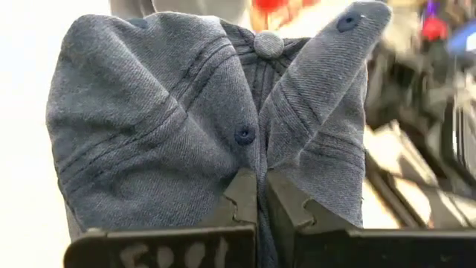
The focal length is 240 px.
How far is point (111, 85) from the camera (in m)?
0.106
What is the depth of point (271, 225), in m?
0.087
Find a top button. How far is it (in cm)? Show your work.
Location: (268, 44)
Edge pixels: (253, 45), (283, 45)
Span in the image = 283 - 253 = 30 px
True span: about 1.6 cm
Distance = focal length * true span / span in the image = 240 * 1.6 / 30 = 12.8 cm
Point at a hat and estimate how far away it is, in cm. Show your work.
Location: (190, 100)
Edge pixels: (47, 119), (363, 113)
Span in the image = sqrt((363 - 47)^2 + (119 - 113)^2) = 316 px
True span: about 15.0 cm
Distance = focal length * true span / span in the image = 240 * 15.0 / 316 = 11.4 cm
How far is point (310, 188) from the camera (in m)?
0.112
